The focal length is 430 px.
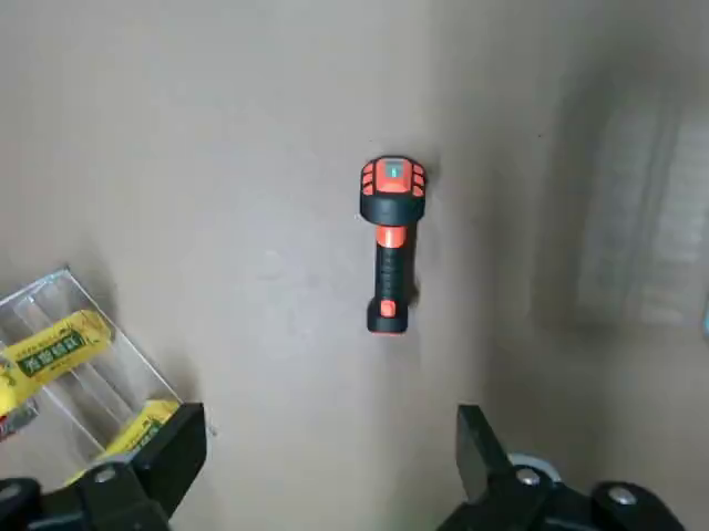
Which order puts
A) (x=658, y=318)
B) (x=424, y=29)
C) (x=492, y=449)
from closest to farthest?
1. (x=492, y=449)
2. (x=424, y=29)
3. (x=658, y=318)

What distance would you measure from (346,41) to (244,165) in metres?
0.184

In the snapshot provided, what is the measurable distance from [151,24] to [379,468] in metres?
0.636

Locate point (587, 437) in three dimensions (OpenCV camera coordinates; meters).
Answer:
(0.310, 0.223, 0.571)

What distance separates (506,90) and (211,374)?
0.519 metres

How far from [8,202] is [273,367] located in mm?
405

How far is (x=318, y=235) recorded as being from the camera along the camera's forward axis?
0.534 metres

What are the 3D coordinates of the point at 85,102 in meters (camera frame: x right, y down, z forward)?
(-0.328, -0.206, 0.516)

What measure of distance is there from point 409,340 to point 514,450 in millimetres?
217

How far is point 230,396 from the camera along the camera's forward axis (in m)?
0.599

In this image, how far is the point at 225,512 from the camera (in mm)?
648

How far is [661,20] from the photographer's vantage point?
0.451 meters

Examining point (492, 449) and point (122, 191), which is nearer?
point (492, 449)

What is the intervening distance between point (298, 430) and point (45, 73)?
0.554m

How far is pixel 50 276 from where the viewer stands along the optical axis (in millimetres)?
571

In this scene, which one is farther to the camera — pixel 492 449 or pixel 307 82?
pixel 307 82

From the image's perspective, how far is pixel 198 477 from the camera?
0.638m

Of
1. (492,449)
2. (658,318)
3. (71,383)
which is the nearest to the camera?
(492,449)

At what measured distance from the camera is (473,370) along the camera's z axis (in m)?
0.561

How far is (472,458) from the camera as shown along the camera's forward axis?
131mm

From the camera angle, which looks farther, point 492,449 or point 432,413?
point 432,413

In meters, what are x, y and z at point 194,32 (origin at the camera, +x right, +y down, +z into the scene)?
(-0.185, -0.274, 0.488)

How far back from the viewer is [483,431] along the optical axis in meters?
0.136
